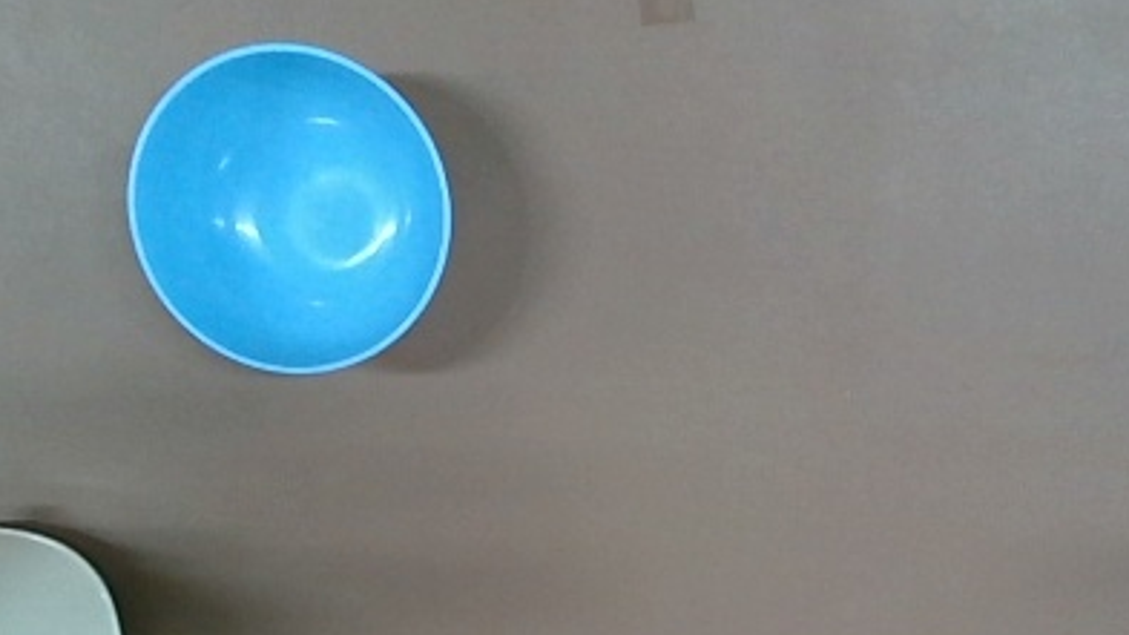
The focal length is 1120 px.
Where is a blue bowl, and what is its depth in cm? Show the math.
Pixel: (285, 176)
Opposite edges: (290, 44), (290, 372)
Size in the image = 372 - 44 = 328 px
Actual size ≈ 13.6 cm
Distance = focal length × actual size / size in the image = 1120 × 13.6 / 328 = 46.4 cm
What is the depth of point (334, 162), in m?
0.503
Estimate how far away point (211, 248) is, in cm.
49.3
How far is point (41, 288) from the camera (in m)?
0.526
